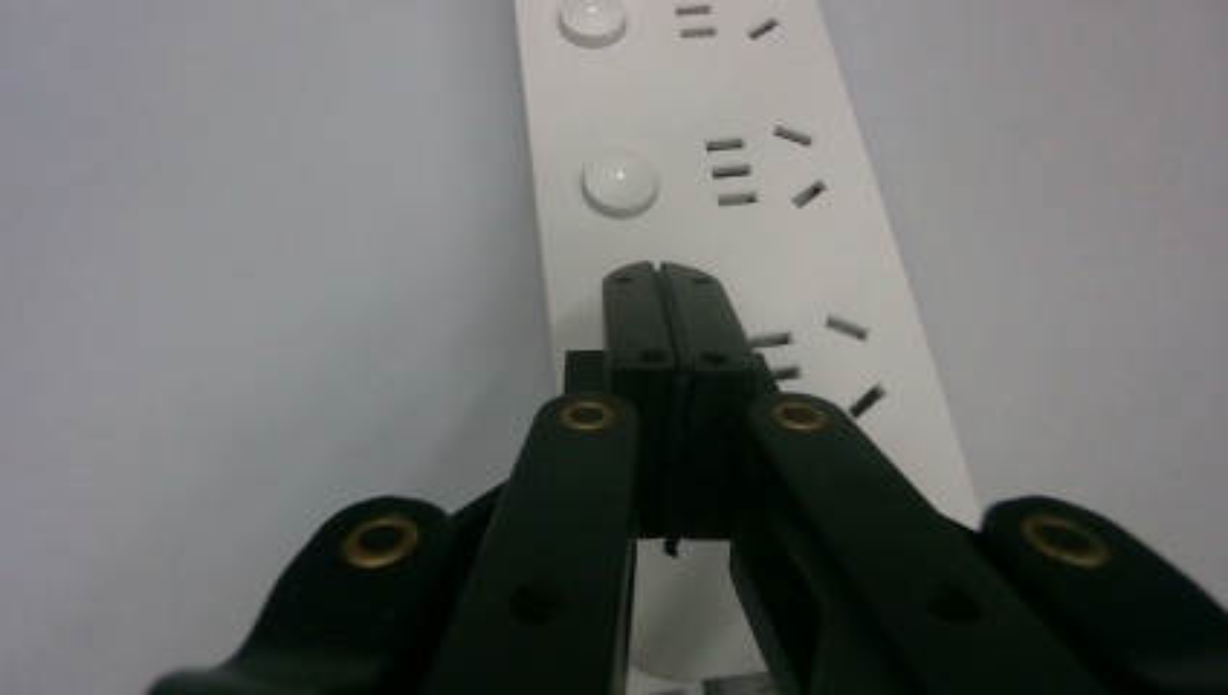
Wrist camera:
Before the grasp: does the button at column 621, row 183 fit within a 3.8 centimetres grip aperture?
Yes.
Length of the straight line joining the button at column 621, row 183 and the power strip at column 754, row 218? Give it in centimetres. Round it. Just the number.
3
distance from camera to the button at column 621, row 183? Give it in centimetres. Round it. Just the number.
12
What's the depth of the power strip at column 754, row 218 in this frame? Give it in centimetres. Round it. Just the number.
12
